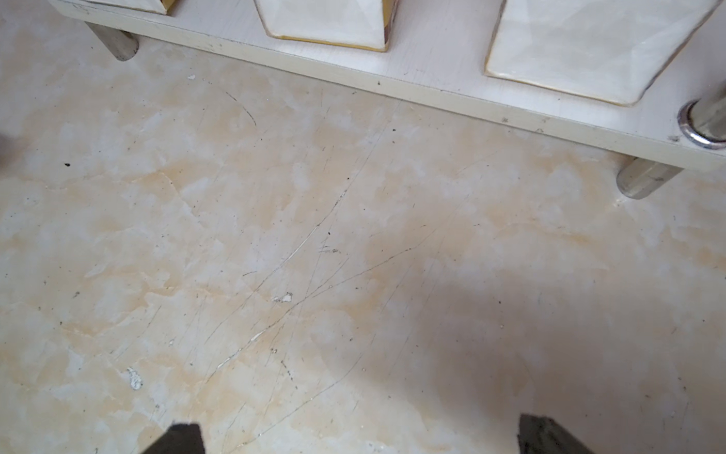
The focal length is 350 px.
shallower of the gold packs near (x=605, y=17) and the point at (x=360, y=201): the gold packs near (x=605, y=17)
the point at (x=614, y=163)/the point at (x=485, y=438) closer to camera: the point at (x=485, y=438)
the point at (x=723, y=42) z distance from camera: 220 millimeters
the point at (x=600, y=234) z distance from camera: 250 millimeters
